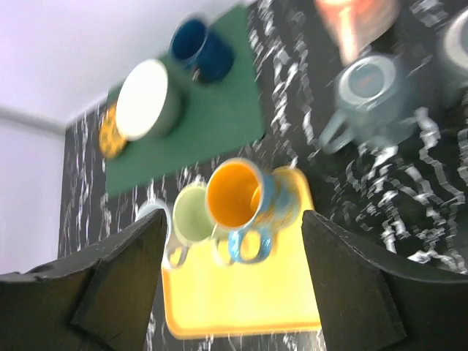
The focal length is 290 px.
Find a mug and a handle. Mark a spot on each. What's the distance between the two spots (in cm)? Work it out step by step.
Mug: at (192, 45), depth ≈ 53.5 cm
Handle: at (330, 146), depth ≈ 38.1 cm
Offset across the image ≈ 29.4 cm
Depth offset = 53.5 - 38.1 = 15.4 cm
Straight-line distance = √(offset across the image² + depth offset²) = √(29.4² + 15.4²) = 33.2 cm
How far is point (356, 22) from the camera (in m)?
0.355
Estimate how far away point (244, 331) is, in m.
0.423
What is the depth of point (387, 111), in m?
0.284
